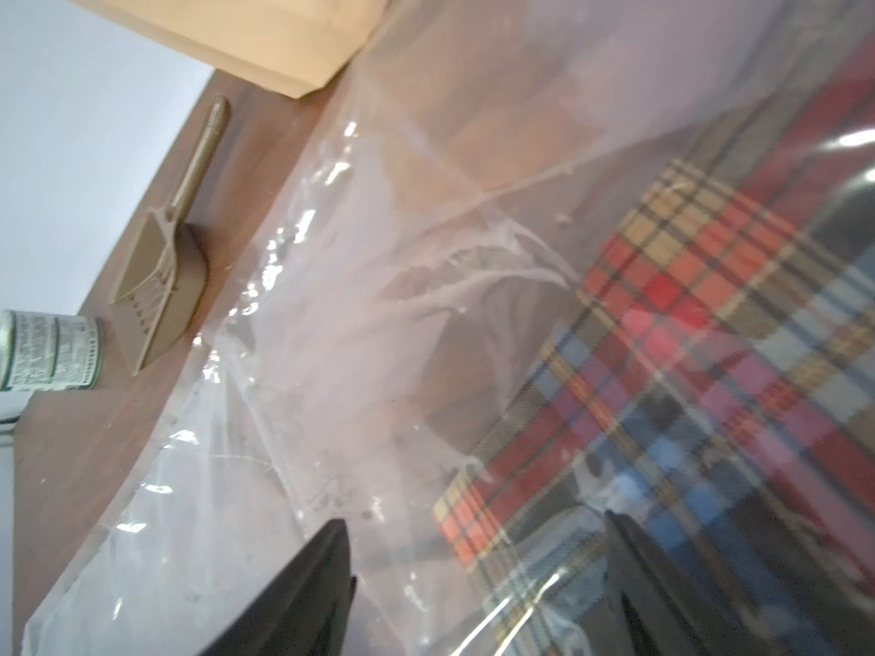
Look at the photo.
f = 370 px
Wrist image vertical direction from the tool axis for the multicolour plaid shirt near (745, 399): Up.
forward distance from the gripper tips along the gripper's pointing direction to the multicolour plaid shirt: 1.6 centimetres.
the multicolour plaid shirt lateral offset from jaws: 7.5 centimetres right.
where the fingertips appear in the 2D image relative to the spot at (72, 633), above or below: Above.
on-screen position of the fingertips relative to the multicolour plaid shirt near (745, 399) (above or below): Below.
